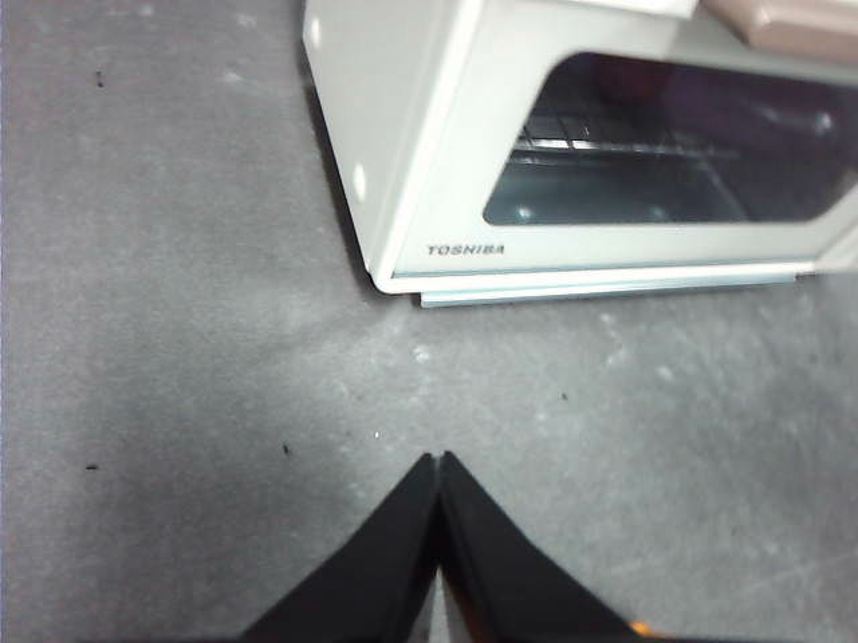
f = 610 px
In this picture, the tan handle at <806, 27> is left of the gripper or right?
right
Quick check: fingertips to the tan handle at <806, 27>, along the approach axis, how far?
~108 millimeters
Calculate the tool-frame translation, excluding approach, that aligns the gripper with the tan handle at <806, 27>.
right 115 millimeters; up 91 millimeters
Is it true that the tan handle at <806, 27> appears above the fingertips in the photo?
yes
